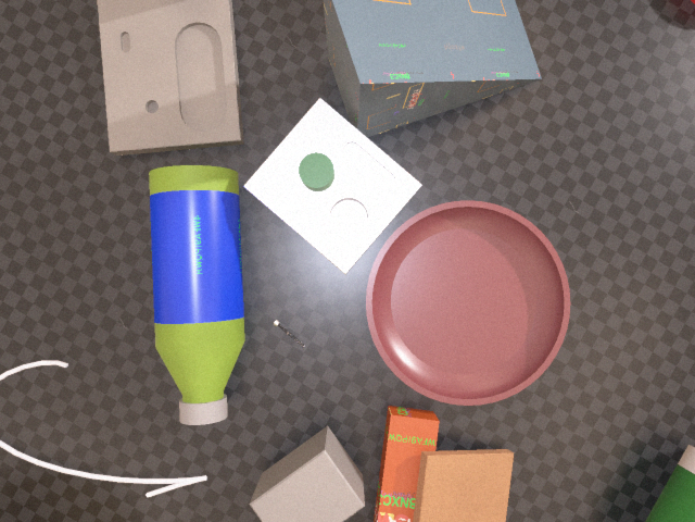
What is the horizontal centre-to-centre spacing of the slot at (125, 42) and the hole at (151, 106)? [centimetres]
4.8
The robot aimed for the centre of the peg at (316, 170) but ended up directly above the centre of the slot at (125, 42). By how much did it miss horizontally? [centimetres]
16.7
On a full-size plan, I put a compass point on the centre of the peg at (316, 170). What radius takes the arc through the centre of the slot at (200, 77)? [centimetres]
11.2
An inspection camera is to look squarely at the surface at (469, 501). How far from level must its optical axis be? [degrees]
66
